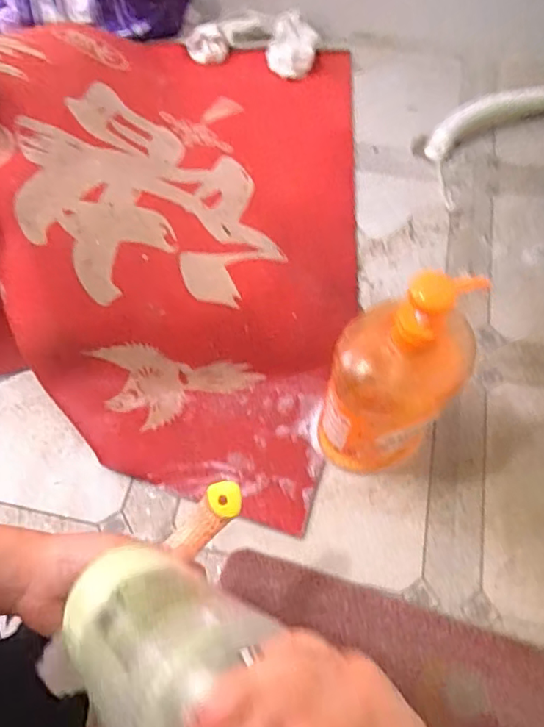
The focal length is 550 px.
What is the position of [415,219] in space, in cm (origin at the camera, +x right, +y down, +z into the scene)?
(19.5, -19.5, 73.6)

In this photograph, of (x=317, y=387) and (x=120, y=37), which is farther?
(x=120, y=37)

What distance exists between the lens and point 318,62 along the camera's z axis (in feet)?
2.924

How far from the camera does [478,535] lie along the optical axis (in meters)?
0.550

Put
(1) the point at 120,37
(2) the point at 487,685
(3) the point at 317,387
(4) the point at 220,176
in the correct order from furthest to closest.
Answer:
(1) the point at 120,37
(4) the point at 220,176
(3) the point at 317,387
(2) the point at 487,685

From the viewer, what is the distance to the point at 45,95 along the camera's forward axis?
0.570m

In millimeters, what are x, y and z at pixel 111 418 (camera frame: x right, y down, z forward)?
(-171, 58, 601)

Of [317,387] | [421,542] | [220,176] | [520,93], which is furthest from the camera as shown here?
[520,93]

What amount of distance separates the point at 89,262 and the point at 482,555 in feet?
1.600

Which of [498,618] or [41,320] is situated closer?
[498,618]

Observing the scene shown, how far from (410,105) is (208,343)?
590 millimetres

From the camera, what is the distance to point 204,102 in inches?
32.57

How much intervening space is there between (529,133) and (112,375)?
2.313 feet

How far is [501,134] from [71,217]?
0.640m

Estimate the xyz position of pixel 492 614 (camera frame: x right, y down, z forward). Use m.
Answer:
(0.204, 0.230, 0.520)

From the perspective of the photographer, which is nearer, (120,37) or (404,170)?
(404,170)

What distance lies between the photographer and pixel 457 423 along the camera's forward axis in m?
0.599

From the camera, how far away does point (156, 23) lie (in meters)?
0.937

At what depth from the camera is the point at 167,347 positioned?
61.3 cm

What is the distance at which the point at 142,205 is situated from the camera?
579mm

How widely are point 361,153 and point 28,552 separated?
67.5 centimetres

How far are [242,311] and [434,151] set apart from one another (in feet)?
1.372

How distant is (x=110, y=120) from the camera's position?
0.652 metres
